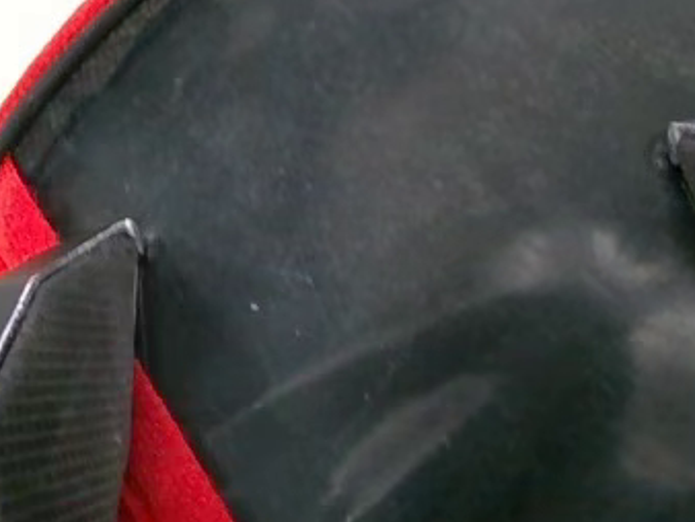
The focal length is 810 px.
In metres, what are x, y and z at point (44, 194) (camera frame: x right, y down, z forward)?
(-0.041, -0.009, 0.108)

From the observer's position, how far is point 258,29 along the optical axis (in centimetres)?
11.5

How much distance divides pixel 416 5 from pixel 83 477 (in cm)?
7.8

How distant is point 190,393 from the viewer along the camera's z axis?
3.95 inches

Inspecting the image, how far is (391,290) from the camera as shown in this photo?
0.10m

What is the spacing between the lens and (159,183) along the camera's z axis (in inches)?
4.27

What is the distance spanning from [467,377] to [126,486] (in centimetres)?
4.2

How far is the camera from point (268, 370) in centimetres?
10.2

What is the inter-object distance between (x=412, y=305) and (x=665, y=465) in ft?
0.11

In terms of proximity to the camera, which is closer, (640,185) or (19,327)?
(19,327)

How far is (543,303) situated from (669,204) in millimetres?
21

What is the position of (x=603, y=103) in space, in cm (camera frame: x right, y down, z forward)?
(3.5, -2.2, 11.0)

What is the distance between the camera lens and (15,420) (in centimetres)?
6.9

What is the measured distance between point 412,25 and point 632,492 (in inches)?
2.64

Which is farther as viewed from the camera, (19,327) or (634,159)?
(634,159)

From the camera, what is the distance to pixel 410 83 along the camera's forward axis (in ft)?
0.37

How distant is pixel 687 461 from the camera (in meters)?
0.10

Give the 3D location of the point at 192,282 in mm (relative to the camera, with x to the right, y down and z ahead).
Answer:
(-20, 3, 105)

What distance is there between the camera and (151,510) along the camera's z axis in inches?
3.75

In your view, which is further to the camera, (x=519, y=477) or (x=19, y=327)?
(x=519, y=477)
